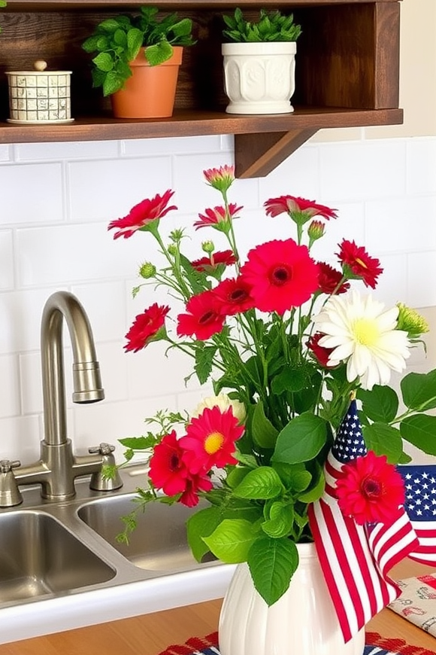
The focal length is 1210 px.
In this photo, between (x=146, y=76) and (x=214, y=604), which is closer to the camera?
(x=214, y=604)

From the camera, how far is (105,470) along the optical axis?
1455mm

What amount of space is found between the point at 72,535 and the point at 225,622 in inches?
29.8

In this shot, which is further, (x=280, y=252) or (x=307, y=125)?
(x=307, y=125)

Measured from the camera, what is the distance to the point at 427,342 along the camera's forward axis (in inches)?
94.3

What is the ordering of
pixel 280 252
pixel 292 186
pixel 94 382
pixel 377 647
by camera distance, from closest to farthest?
pixel 280 252 < pixel 377 647 < pixel 94 382 < pixel 292 186

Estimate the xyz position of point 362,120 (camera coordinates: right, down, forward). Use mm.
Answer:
(230, -327, 1908)

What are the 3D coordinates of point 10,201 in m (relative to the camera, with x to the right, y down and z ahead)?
(-0.35, -0.21, 1.99)

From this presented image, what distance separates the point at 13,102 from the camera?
173cm

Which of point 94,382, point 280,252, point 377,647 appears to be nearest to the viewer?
point 280,252

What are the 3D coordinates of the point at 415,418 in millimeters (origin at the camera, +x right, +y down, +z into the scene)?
(178, 82, 1107)

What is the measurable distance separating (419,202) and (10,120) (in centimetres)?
93

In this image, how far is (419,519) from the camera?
3.81 feet

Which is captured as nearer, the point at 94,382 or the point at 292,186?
the point at 94,382

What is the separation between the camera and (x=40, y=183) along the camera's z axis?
6.59 feet

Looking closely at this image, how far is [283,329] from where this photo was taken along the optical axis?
1114mm

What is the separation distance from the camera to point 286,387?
1109mm

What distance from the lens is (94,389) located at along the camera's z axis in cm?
180

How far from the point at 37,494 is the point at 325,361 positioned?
1078 mm

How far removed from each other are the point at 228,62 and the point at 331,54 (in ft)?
0.74

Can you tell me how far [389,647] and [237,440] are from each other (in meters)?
0.38

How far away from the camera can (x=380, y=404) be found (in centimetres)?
108

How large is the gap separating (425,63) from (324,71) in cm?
34
